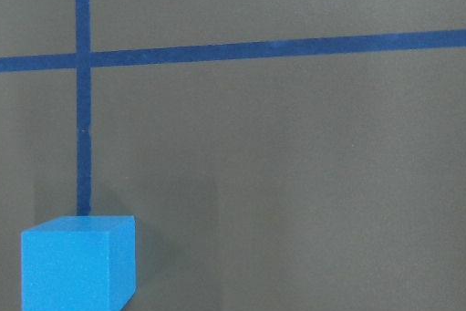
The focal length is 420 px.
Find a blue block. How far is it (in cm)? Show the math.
Location: (77, 258)
Edges: (22, 269), (134, 269)
Size in pixels = 134 - 22 = 112 px
Physical size: about 6.5 cm
Depth = focal length * physical size / size in pixels = 420 * 6.5 / 112 = 24.4 cm
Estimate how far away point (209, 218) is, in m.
0.26
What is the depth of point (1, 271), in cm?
28.4
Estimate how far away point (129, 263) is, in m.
0.26
